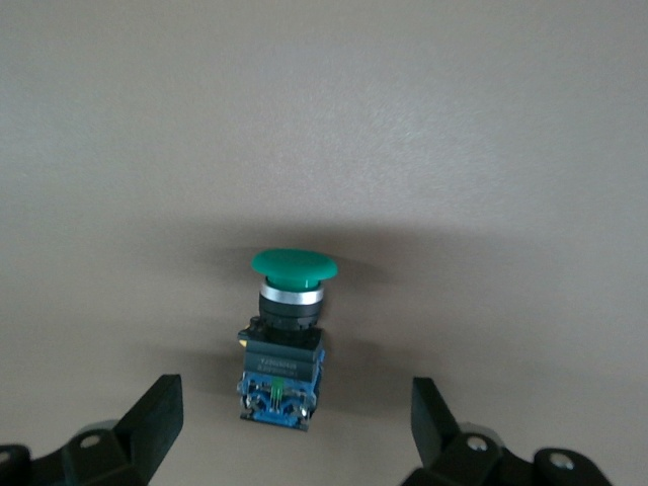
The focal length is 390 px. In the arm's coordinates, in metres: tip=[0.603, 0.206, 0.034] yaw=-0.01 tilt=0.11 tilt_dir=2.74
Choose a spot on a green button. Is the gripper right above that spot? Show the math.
Green button: pixel (286, 329)
Going straight down, the gripper lands at: (305, 374)
Gap right in the image ≈ -0.010 m
Gap up in the image ≈ 0.019 m
Image right, in the arm's axes = (cos(yaw), sin(yaw)) = (cos(-0.01), sin(-0.01)) = (1.000, -0.010)
Image up, in the arm's axes = (-sin(yaw), cos(yaw)) = (0.010, 1.000)
Move = gap right × image right + gap up × image up = -0.010 × (1.000, -0.010) + 0.019 × (0.010, 1.000) = (-0.010, 0.019) m
New position = tip + move = (0.603, 0.206) + (-0.010, 0.019) = (0.593, 0.225) m
Distance to move = √((-0.010)² + 0.019²) = 0.021 m
Lined up (within 0.02 m)? 0.021 ≥ 0.02, so no
